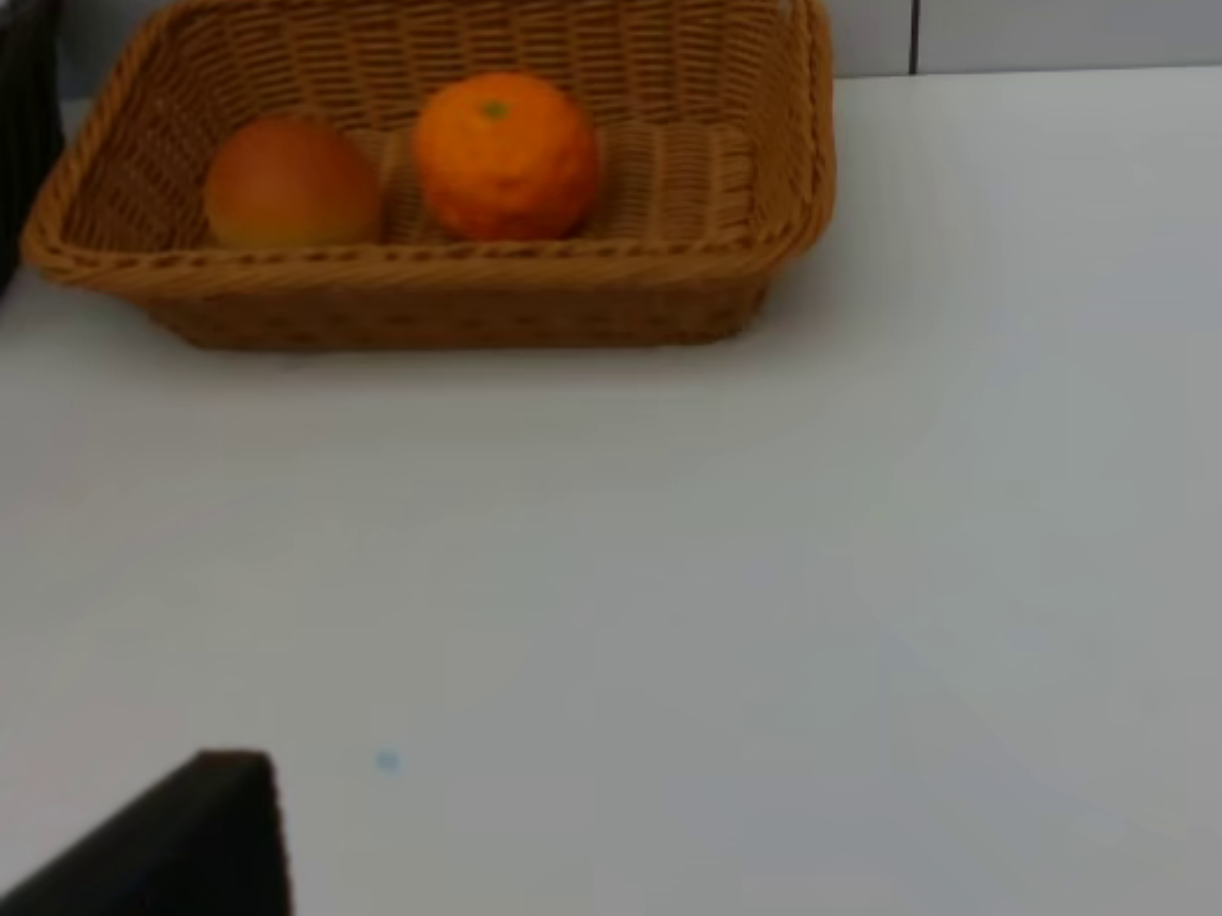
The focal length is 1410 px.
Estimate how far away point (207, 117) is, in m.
0.648
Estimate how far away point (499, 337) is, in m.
0.553
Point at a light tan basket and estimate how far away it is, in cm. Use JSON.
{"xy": [699, 144], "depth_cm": 65.0}
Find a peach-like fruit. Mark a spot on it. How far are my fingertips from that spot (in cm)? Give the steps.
Where the fingertips would meet: at (776, 797), depth ≈ 12.0 cm
Peach-like fruit: at (291, 186), depth ≈ 55.1 cm
Ahead = object depth - fingertip depth = 55.1 - 12.0 = 43.1 cm
Right of the fingertips ≈ -17.9 cm
Down from the fingertips ≈ -13.0 cm
Distance = sqrt(ahead^2 + right^2 + down^2) = sqrt(43.1^2 + (-17.9)^2 + (-13.0)^2) = 48.4 cm
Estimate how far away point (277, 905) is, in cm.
11.8
